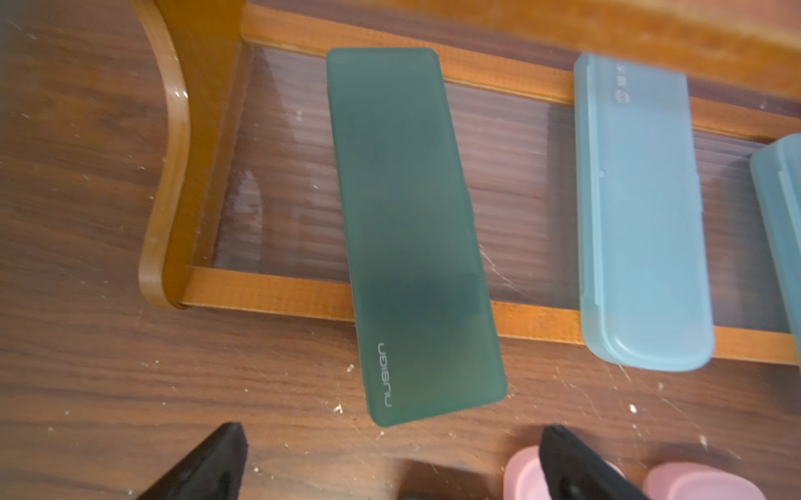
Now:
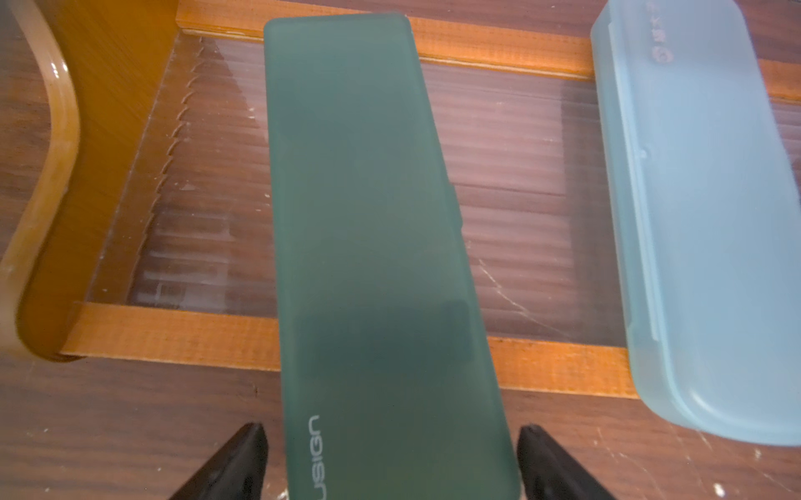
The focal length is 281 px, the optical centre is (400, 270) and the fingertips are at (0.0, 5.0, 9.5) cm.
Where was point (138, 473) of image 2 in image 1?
[231, 393]
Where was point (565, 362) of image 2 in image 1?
[537, 319]
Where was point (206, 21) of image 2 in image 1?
[265, 33]
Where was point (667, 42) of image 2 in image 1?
[627, 87]
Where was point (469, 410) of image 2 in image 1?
[477, 343]
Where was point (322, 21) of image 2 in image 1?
[371, 53]
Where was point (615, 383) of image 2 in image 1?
[569, 333]
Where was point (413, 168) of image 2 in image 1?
[439, 177]
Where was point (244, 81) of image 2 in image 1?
[291, 87]
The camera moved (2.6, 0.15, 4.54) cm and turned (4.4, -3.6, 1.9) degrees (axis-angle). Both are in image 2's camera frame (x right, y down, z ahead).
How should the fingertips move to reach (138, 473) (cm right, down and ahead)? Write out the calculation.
Same point in image 1: (231, 393)
Lens distortion: small
Corrected for the turn = (231, 393) rotated by (-4.4, 3.6, -1.9) degrees = (253, 420)
Parallax in x = 253 - 138 = 115 px
Pixels from centre = 253 - 400 = -147 px
Depth = (focal length * move right - pixels from centre * move ahead) / parallax = (281 * 2.6 - (-147) * 4.54) / 115 = (730.6 - (-667.38)) / 115 = 1397.98 / 115 = 12.2 cm
Right of the camera: about -11.5 cm
Down from the camera: about 8.3 cm
Offset = (right, down, depth) - fingertips = (-11.5, 8.3, 12.2) - (0.0, 5.0, 9.5) = (-11.5, 3.3, 2.7) cm
Between the fingers? no
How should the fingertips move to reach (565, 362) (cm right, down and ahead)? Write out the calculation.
Same point in image 1: (537, 319)
Lens distortion: small
Corrected for the turn = (537, 319) rotated by (-4.4, 3.6, -1.9) degrees = (564, 339)
Parallax in y = 339 - 362 = -23 px
Pixels from centre = 339 - 270 = 69 px
Depth = (focal length * move down - pixels from centre * move ahead) / parallax = (281 * 0.15 - 69 * 4.54) / (-23) = (42.15 - 313.26) / (-23) = -271.11 / (-23) = 11.8 cm
Right of the camera: about 6.9 cm
Down from the camera: about 3.6 cm
Offset = (right, down, depth) - fingertips = (6.9, 3.6, 11.8) - (0.0, 5.0, 9.5) = (6.9, -1.4, 2.3) cm
Between the fingers? no
